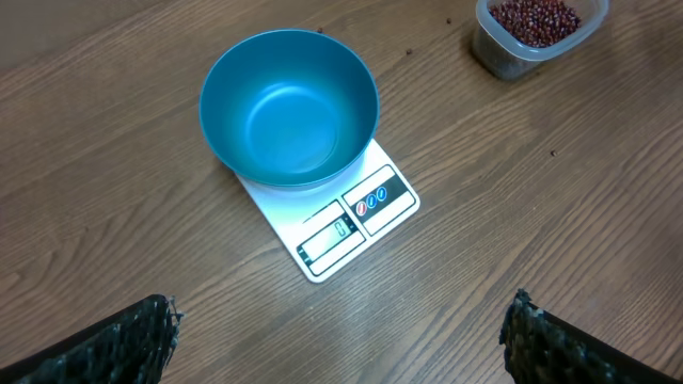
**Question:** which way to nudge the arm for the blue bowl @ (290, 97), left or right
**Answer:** Left.

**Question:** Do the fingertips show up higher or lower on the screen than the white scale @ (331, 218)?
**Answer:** Lower.

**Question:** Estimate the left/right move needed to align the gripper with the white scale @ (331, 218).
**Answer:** Left: 0.012 m.

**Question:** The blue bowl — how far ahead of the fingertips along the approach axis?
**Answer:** 0.330 m.

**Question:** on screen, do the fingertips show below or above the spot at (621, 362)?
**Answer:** Above.

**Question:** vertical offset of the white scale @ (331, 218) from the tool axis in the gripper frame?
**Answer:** Down: 0.117 m.

